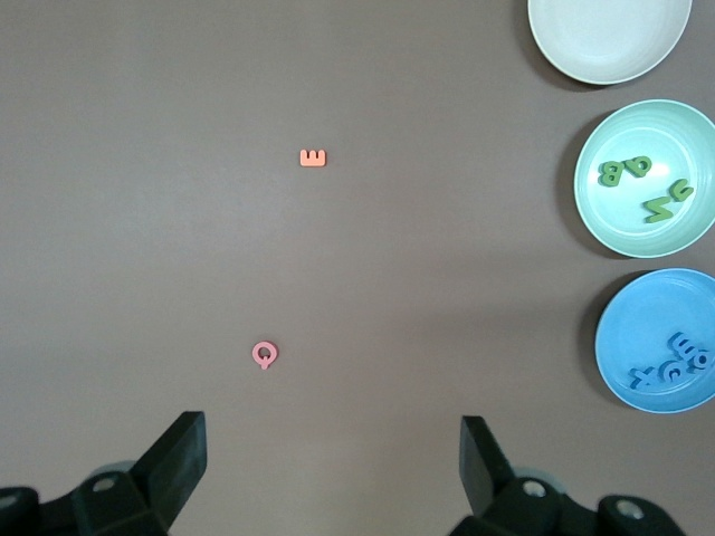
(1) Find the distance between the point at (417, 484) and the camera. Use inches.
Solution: Close to 24.4 in.
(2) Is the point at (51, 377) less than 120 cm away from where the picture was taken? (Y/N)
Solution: Y
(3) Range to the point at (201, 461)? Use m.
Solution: 0.149 m or so.
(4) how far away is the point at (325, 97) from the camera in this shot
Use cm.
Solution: I'd say 55.8 cm.
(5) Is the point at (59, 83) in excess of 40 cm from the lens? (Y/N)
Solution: Y
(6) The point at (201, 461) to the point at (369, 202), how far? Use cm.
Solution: Roughly 45.8 cm.
